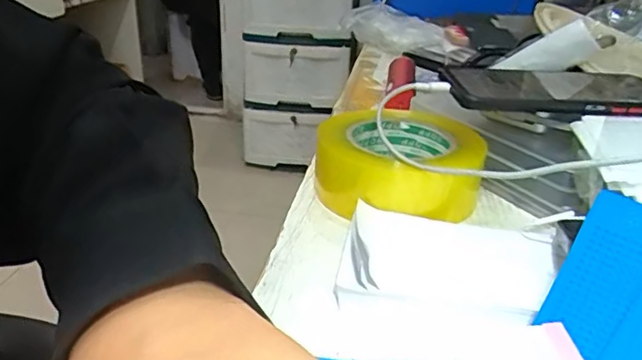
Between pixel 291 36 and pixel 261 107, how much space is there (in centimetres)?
32.0

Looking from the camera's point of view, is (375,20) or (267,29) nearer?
(375,20)

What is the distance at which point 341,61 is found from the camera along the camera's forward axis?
214.3cm

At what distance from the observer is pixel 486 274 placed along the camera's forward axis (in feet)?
1.254

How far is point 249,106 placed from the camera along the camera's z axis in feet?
7.868

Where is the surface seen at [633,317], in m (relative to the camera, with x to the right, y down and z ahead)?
(0.135, 0.060, 0.249)

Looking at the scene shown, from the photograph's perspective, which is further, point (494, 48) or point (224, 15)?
point (224, 15)

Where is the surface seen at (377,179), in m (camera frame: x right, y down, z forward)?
(0.039, 0.000, 0.397)

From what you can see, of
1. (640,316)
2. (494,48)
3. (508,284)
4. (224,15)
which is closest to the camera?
(640,316)

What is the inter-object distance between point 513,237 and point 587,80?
0.617ft

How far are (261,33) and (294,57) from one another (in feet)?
0.515

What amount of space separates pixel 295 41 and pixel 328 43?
0.503 ft

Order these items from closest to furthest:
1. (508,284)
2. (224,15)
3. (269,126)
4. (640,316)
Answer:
(640,316) < (508,284) < (269,126) < (224,15)

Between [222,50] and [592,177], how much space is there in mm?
2665

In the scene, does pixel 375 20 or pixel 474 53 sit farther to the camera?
pixel 375 20

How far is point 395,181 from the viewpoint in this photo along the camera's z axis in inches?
15.31

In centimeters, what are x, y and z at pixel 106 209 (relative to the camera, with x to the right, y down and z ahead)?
(-8.9, 1.2, 23.9)

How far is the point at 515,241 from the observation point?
0.379 metres

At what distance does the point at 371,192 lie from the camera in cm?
40.4

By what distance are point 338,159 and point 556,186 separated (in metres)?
0.157

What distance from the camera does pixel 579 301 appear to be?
26.0 centimetres

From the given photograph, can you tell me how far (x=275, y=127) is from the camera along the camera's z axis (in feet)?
7.863

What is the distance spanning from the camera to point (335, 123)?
1.510ft
